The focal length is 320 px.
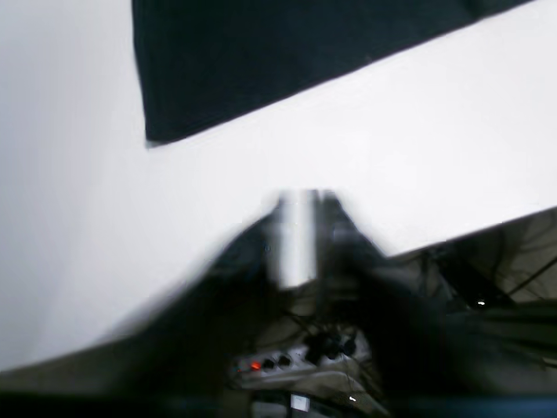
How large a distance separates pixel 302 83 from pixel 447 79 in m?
0.087

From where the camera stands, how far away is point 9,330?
23.3 centimetres

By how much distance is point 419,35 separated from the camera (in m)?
0.184

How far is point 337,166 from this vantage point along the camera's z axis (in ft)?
0.592

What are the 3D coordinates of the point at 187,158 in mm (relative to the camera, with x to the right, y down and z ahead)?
(-60, -34, 219)

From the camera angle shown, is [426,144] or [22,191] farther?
[22,191]

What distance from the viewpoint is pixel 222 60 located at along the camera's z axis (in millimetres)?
235

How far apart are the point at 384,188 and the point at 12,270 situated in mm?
272

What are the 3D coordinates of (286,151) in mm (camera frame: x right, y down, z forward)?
(6, -35, 194)

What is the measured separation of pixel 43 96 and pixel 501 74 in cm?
35.2

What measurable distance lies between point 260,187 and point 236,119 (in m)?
0.054

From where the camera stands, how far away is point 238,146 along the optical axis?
0.207 meters

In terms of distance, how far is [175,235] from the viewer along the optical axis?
8.03 inches

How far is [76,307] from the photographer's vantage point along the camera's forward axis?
21.7cm

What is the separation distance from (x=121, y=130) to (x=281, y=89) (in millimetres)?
128

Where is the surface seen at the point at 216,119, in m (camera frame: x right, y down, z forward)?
(-0.042, -0.061, 0.221)

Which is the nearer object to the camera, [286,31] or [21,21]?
[286,31]

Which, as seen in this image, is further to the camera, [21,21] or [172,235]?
[21,21]

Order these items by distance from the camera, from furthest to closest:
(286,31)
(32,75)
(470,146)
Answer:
(32,75), (286,31), (470,146)

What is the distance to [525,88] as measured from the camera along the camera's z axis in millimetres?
155

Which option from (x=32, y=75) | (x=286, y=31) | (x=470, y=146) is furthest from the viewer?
(x=32, y=75)

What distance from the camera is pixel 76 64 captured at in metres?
0.291

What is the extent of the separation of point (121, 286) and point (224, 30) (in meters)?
0.196
